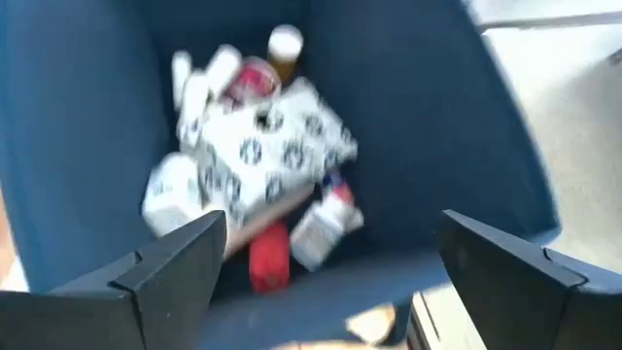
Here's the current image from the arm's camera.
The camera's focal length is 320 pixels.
I wonder if the surface at (433,226) is further away from the camera than the white wipes packet at (262,146). Write 1 for yes and 0 for no.
0
what depth is the surface at (443,25) at
In m, please.
0.256 meters
Is the surface at (599,136) or is the surface at (410,165) the farther one from the camera?
the surface at (599,136)
Pick the nearer of the surface at (151,164) and the surface at (286,31).
the surface at (151,164)
does the surface at (227,125) exceed 0.63 meters in distance from the camera
Write 1 for yes and 0 for no.
0
Please estimate how far the white wipes packet at (262,146) lies from the surface at (433,226). In m, please.
0.193 meters
How far from the surface at (599,136) is the surface at (151,164) in m?
2.457 meters
